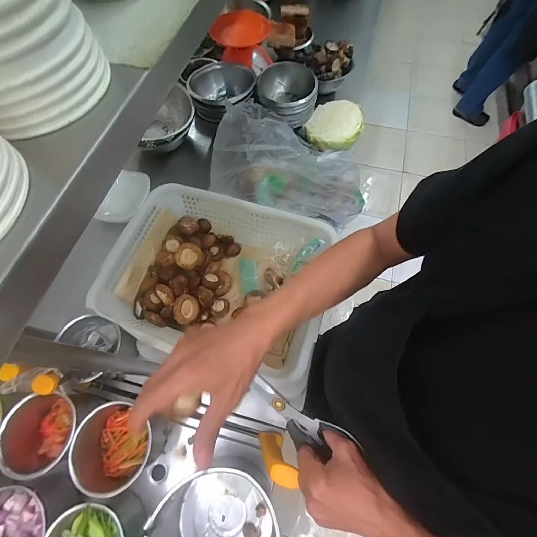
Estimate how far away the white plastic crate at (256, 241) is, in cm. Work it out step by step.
Edges: (102, 262), (316, 340)
Physical span ≈ 44.7 cm
Span in pixels = √((316 - 102)² + (340 - 262)²) = 228 px
Focal length ≈ 270 px
Distance from the camera = focal length × physical span / span in pixels = 270 × 44.7 / 228 = 52.9 cm
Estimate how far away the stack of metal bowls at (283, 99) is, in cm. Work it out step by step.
Edges: (292, 61), (292, 129)
Physical span ≈ 17.6 cm
Span in pixels = 129 - 61 = 68 px
Distance from the camera = focal length × physical span / span in pixels = 270 × 17.6 / 68 = 69.9 cm
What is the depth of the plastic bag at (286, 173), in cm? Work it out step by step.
Edges: (211, 152), (364, 199)
Physical span ≈ 35.9 cm
Span in pixels = √((364 - 211)² + (199 - 152)²) = 160 px
Distance from the camera = focal length × physical span / span in pixels = 270 × 35.9 / 160 = 60.6 cm
